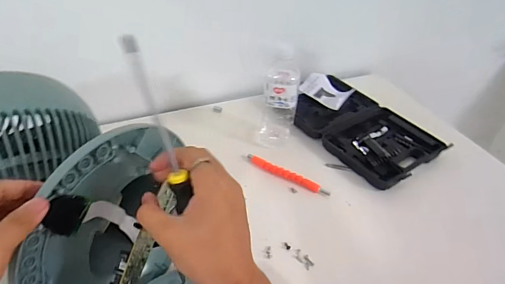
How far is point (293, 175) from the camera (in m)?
0.663
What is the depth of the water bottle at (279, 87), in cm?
69.1
